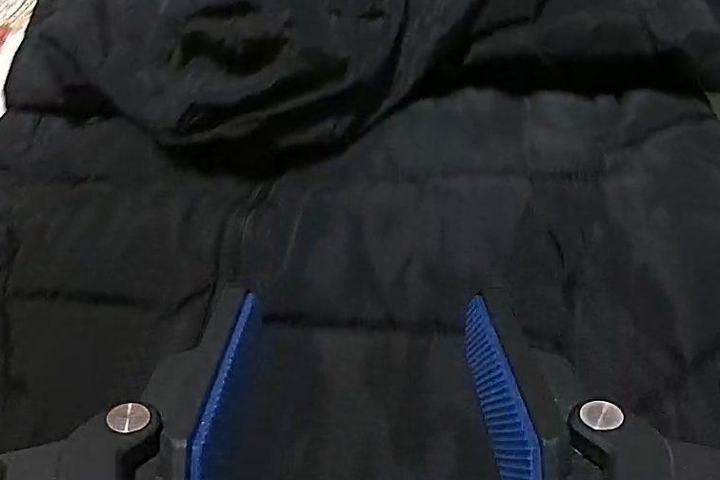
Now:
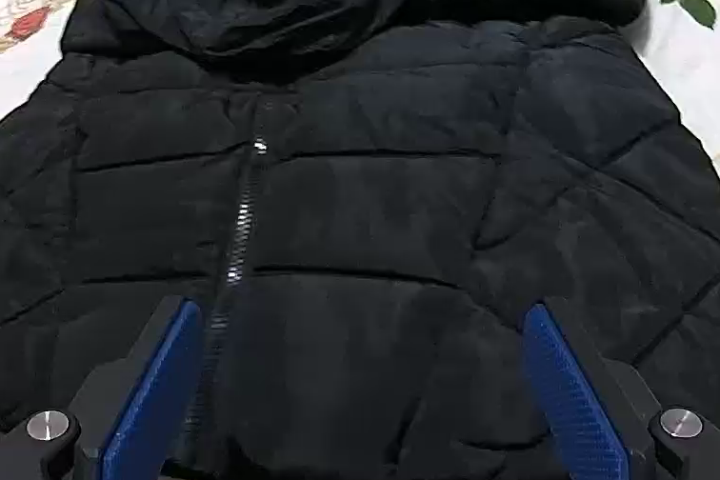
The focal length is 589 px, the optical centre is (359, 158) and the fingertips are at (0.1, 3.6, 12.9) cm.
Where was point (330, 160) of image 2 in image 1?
[323, 336]
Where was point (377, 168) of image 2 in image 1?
[388, 355]
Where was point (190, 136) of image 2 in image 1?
[137, 268]
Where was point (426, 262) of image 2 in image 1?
out of view
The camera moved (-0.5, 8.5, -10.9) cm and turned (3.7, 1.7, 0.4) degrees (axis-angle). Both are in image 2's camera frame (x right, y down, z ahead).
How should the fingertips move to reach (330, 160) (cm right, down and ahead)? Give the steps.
In image 1: (323, 336)
Lens distortion: small
With the camera's turn undone = (323, 336) rotated by (-3.7, -1.7, -0.4) degrees = (306, 379)
Shift in y = 379 − 160 = 219 px
Pixels from centre = 379 − 158 = 221 px
Depth = (focal length × move down − pixels from centre × move ahead) ÷ shift = (589 × 8.5 − 221 × (-10.9)) ÷ 219 = (5006.5 − (-2408.9)) ÷ 219 = 7415.4 ÷ 219 = 33.9 cm
Right of the camera = (x − centre x) × depth ÷ focal length = (330 − 359) × 33.9 ÷ 589 = -1.7 cm
Down from the camera = (y − centre y) × depth ÷ focal length = (160 − 158) × 33.9 ÷ 589 = 0.1 cm
From the fingertips = (right, down, depth) − fingertips = (-1.7, 0.1, 33.9) − (0.1, 3.6, 12.9) = (-1.8, -3.5, 21.0) cm
Would the fingertips close on that exact spot? no
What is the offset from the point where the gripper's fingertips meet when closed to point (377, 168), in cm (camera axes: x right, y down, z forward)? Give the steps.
In image 1: (388, 355)
Lens distortion: small
With the camera's turn undone = (388, 355) rotated by (-3.7, -1.7, -0.4) degrees = (373, 398)
Shift in y = 398 − 168 = 230 px
Pixels from centre = 398 − 158 = 240 px
Depth = (focal length × move down − pixels from centre × move ahead) ÷ shift = (589 × 8.5 − 240 × (-10.9)) ÷ 230 = (5006.5 − (-2616)) ÷ 230 = 7622.5 ÷ 230 = 33.1 cm
Right of the camera = (x − centre x) × depth ÷ focal length = (377 − 359) × 33.1 ÷ 589 = 1.0 cm
Down from the camera = (y − centre y) × depth ÷ focal length = (168 − 158) × 33.1 ÷ 589 = 0.6 cm
From the fingertips = (right, down, depth) − fingertips = (1.0, 0.6, 33.1) − (0.1, 3.6, 12.9) = (0.9, -3.0, 20.2) cm
Would the fingertips close on that exact spot? no
